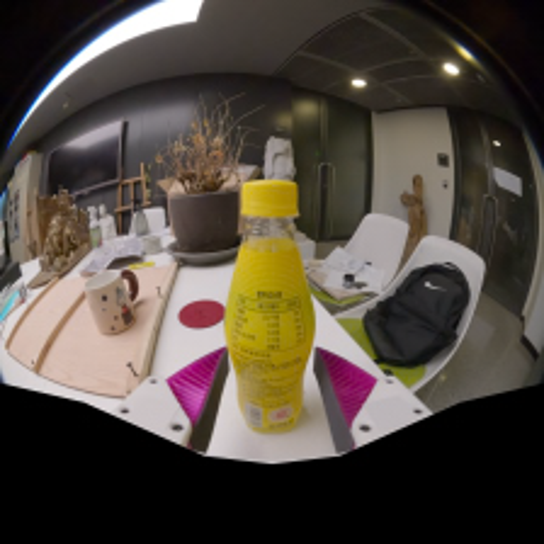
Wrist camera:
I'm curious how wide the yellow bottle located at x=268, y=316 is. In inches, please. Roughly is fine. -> About 2 inches.
